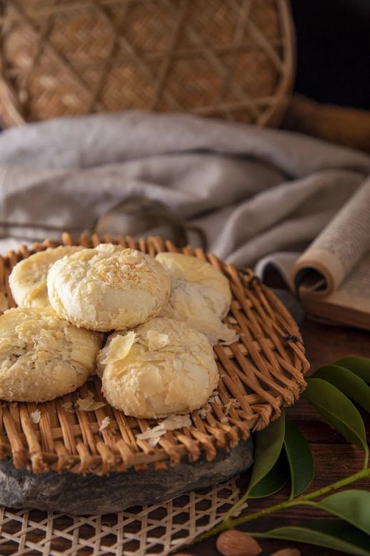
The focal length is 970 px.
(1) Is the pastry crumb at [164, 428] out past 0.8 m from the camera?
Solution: no
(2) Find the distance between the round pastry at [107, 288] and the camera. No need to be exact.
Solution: approximately 0.51 m
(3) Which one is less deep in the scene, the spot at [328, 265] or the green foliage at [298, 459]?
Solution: the green foliage at [298, 459]
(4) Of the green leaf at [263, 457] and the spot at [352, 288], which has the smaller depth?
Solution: the green leaf at [263, 457]
